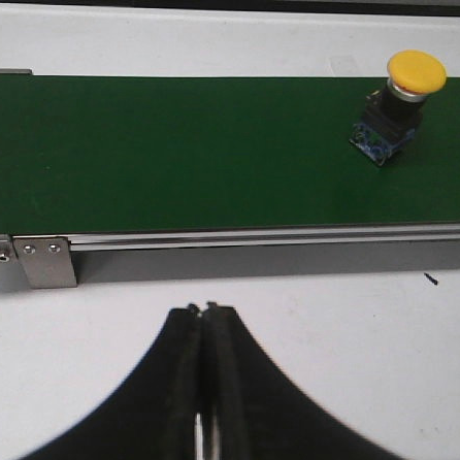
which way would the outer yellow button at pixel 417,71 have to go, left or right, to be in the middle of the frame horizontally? left
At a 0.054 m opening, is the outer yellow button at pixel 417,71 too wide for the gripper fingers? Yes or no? no
